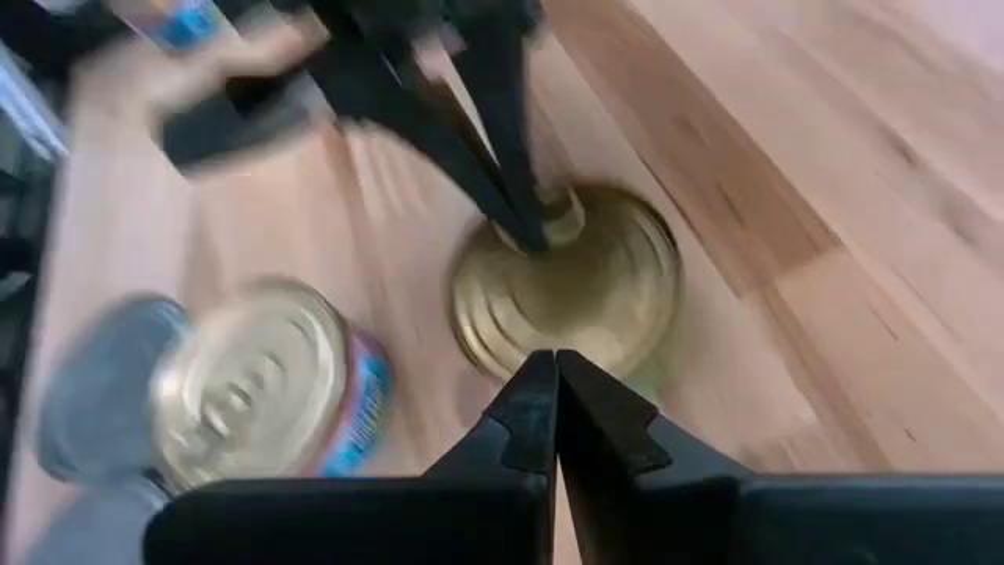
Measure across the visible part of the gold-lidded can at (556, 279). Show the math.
Real size ≈ 8.7 cm
Edges: (452, 279), (681, 279)
Size in pixels = 681 - 452 = 229 px
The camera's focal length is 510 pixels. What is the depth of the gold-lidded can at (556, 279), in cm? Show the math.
Distance = focal length · real size / size in pixels = 510 · 8.7 / 229 = 19.4 cm
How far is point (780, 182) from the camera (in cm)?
20.5
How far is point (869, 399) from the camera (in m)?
0.165
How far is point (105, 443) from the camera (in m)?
0.215
